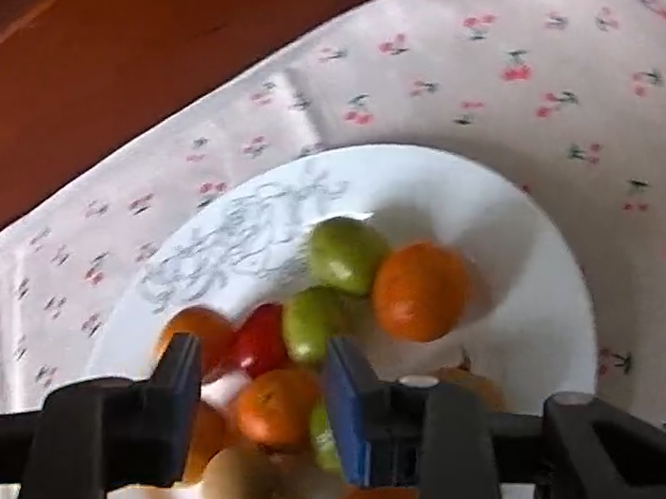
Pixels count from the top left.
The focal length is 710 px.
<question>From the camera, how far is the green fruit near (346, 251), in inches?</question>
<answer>about 9.9 inches</answer>
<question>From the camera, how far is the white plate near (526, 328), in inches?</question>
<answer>about 8.4 inches</answer>
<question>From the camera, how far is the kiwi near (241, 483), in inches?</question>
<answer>about 8.4 inches</answer>
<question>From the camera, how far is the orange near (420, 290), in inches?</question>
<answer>about 8.7 inches</answer>
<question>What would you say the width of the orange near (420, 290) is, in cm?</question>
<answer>about 3.1 centimeters</answer>
